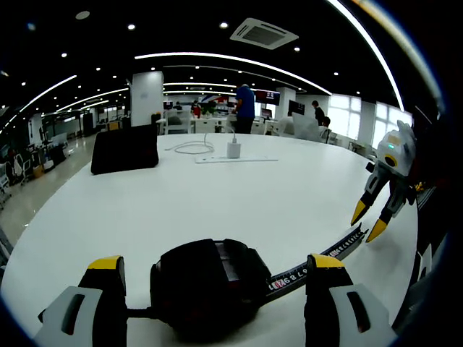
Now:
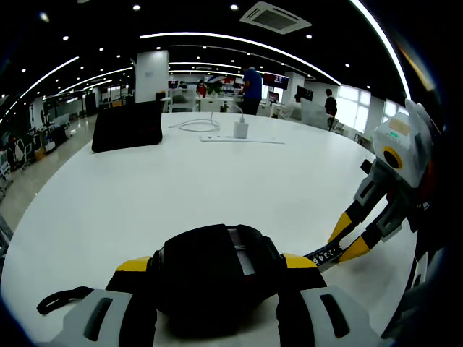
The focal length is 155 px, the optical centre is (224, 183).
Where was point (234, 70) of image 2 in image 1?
[226, 89]
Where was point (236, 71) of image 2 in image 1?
[228, 90]
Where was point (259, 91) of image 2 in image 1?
[252, 109]
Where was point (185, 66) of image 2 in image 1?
[179, 86]
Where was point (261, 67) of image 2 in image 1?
[253, 84]
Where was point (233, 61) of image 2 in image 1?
[225, 79]
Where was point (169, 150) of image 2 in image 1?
[165, 173]
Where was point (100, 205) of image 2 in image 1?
[100, 226]
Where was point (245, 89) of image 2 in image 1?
[238, 107]
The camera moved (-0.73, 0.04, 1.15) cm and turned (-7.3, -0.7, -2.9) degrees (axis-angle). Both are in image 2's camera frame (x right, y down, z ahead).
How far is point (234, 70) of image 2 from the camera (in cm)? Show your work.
In image 1: (226, 89)
Lens distortion: too large to triangulate
Depth ≈ 486.7 cm
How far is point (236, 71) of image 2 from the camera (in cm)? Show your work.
In image 1: (228, 90)
Lens distortion: too large to triangulate
Depth ≈ 490.6 cm
